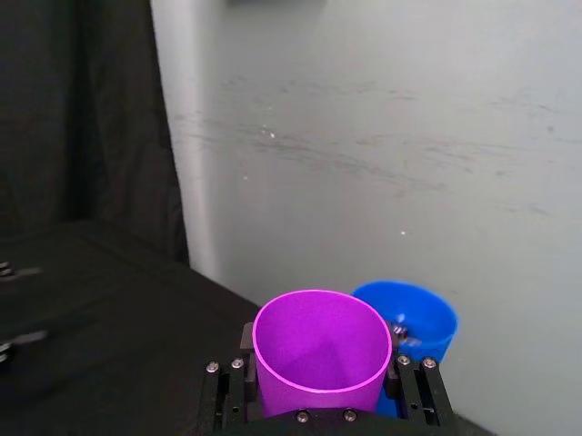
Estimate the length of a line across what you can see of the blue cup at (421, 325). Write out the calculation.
Physical span ~ 6.0 cm
Edges: (386, 280), (444, 354)
Span in pixels = sqrt((444 - 386)**2 + (354 - 280)**2) = 94 px
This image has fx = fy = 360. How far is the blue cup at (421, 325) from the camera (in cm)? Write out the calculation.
Depth = focal length * physical span / span in pixels = 360 * 6.0 / 94 = 23.0 cm
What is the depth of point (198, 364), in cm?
40.2
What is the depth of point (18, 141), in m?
0.662
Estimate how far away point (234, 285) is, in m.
1.036
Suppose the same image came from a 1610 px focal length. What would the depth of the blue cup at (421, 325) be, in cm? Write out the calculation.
Depth = focal length * physical span / span in pixels = 1610 * 6.0 / 94 = 102.8 cm
